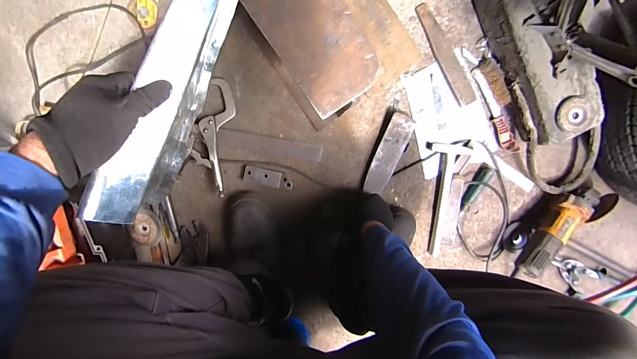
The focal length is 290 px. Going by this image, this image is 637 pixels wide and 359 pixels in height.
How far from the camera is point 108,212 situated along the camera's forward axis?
1.147ft

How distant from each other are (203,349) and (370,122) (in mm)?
553

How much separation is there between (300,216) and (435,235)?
0.34 meters

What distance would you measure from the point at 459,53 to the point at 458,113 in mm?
144

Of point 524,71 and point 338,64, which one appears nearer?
point 338,64

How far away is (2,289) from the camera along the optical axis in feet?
0.78

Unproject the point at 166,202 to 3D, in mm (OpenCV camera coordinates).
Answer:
(-355, 55, 671)

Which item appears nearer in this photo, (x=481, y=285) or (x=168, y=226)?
(x=481, y=285)

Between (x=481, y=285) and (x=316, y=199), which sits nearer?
(x=481, y=285)

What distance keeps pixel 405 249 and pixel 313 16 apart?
38.8 cm

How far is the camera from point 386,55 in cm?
63.6

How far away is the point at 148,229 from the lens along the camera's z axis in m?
0.68

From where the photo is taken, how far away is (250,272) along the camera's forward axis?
1.891 ft

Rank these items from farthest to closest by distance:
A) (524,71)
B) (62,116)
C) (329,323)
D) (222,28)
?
(329,323), (524,71), (222,28), (62,116)

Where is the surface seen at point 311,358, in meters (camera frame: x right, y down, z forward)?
(-0.011, 0.270, 0.434)

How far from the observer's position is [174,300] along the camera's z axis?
0.38 metres

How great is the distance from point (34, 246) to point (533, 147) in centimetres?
86.1

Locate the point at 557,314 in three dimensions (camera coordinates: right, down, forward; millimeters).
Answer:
(264, 149, 316)

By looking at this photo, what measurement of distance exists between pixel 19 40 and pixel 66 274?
0.66m

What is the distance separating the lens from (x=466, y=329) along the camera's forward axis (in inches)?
12.49

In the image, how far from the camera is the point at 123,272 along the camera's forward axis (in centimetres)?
36.6

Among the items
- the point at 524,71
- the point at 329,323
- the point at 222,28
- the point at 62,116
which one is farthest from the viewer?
the point at 329,323

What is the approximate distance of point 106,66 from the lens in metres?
0.64
